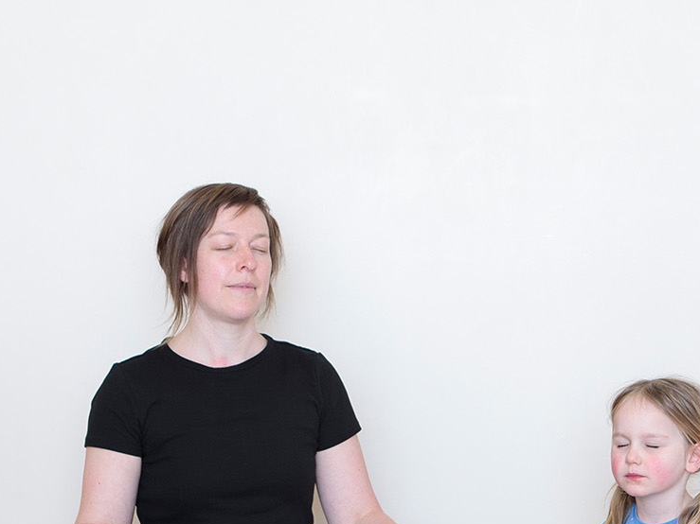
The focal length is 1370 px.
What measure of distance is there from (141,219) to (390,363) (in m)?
0.59

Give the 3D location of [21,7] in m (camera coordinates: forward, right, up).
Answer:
(2.88, -0.67, 0.53)

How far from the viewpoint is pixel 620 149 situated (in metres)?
2.80

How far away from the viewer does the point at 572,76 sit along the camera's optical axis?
280 centimetres

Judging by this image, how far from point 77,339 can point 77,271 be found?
140 millimetres

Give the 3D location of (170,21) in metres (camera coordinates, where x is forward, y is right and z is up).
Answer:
(2.85, -0.37, 0.49)

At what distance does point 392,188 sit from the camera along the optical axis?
2.83m

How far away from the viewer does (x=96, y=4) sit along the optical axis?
287 centimetres

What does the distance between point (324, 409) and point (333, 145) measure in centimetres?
57

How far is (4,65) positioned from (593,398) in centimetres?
140

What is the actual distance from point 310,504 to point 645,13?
1200 millimetres

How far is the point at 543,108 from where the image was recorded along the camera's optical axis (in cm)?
281

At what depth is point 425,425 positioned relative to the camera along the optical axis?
2844 millimetres

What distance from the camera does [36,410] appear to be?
114 inches

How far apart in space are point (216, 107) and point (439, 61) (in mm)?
466

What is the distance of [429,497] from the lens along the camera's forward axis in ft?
9.35

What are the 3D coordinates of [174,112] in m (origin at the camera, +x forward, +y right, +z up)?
(2.85, -0.36, 0.31)

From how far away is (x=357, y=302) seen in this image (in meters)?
2.84
